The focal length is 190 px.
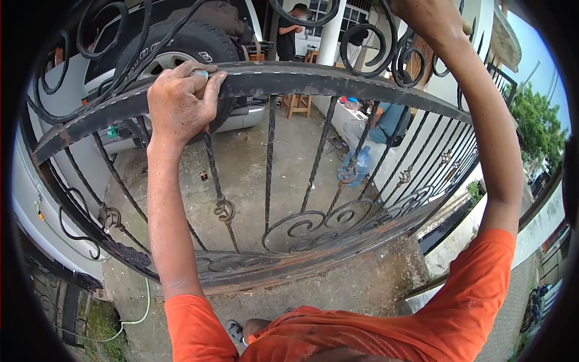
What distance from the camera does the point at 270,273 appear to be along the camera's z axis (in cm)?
96.6

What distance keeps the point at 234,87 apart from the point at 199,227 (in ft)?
4.745

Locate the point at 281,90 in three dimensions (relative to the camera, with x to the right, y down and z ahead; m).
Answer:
(-0.020, -0.131, 0.244)

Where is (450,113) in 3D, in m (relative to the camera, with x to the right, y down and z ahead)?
(0.502, -0.222, 0.411)

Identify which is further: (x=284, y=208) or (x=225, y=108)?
(x=284, y=208)

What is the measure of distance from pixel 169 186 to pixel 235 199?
142.9cm

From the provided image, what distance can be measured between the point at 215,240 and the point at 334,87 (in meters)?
1.446

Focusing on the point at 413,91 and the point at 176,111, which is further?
the point at 413,91

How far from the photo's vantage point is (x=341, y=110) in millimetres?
2384

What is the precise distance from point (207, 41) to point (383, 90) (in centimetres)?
74.4

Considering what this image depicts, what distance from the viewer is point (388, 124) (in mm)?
1572

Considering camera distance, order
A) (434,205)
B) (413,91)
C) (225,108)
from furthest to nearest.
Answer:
(434,205), (225,108), (413,91)

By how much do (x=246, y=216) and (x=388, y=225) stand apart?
112.3 cm

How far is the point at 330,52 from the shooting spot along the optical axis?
251.6 cm

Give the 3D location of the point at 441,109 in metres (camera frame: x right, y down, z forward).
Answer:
(0.431, -0.212, 0.389)

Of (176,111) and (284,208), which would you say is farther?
(284,208)

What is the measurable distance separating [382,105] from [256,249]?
5.454 feet

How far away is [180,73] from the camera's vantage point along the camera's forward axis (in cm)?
15.1

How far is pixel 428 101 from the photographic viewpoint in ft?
1.144

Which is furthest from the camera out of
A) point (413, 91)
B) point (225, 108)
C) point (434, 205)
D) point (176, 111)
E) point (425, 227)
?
point (425, 227)

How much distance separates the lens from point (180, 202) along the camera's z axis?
0.222m

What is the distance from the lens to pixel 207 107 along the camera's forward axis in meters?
0.181

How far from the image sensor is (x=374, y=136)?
1.688 meters
